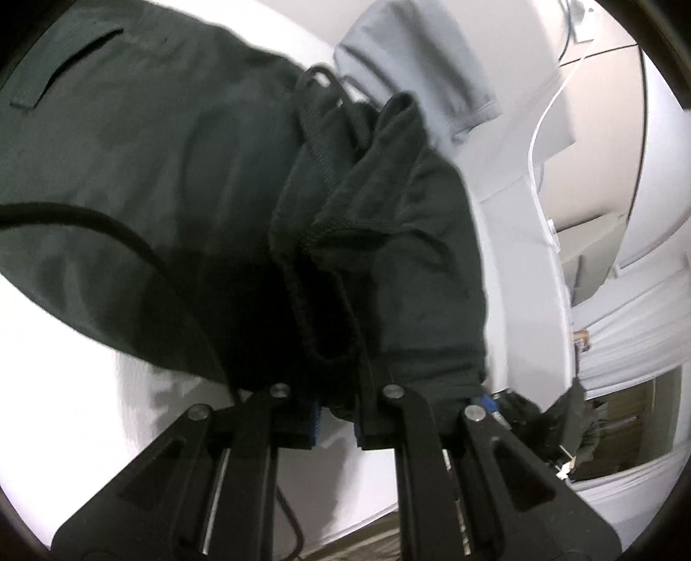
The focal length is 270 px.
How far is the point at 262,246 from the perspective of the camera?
11.6 cm

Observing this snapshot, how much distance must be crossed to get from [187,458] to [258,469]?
18mm

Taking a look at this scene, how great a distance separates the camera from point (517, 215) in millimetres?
515

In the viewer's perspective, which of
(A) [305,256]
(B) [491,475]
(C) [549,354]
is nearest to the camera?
(B) [491,475]

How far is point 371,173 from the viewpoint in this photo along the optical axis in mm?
139

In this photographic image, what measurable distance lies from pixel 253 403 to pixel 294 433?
1.5 centimetres

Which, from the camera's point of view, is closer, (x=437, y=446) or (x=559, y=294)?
(x=437, y=446)

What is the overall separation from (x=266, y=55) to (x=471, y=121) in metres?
0.297

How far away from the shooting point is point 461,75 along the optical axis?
25.0 centimetres

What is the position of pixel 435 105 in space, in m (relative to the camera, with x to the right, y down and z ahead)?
(0.125, -0.230, 0.286)

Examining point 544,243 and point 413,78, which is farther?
point 544,243

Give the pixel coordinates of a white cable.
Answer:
[530,158]

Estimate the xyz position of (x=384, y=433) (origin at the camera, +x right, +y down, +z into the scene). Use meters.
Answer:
(0.012, 0.043, 0.063)

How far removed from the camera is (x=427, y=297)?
0.145m

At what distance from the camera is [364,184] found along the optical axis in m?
0.135

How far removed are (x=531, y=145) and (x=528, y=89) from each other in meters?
0.120

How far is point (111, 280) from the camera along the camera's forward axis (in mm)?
68

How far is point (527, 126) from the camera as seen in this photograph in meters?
0.335
